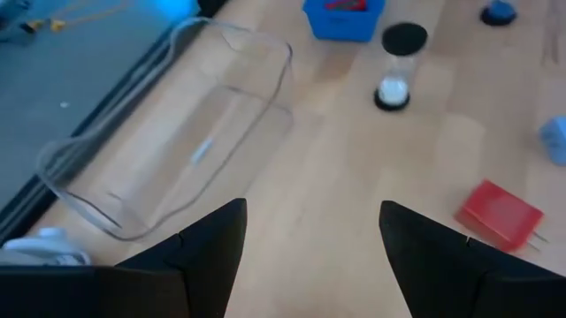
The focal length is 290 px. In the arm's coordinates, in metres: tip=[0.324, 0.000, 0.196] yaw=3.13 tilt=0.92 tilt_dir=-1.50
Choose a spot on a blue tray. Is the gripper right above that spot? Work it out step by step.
Blue tray: pixel (344, 16)
Where the gripper would land: (320, 292)
Gap right in the picture ≈ 0.061 m
Gap up in the picture ≈ 0.358 m
Picture right, in the arm's axes = (cos(yaw), sin(yaw)) = (cos(3.13), sin(3.13)) = (-1.000, 0.012)
Picture up, in the arm's axes = (-sin(yaw), cos(yaw)) = (-0.012, -1.000)
Move = gap right × picture right + gap up × picture up = 0.061 × (-1.000, 0.012) + 0.358 × (-0.012, -1.000) = (-0.065, -0.357) m
Target = tip + move = (0.324, 0.000) + (-0.065, -0.357) = (0.259, -0.357) m
Distance to move = √((-0.065)² + (-0.357)²) = 0.363 m
Lined up (within 0.02 m)? 0.363 ≥ 0.02, so no
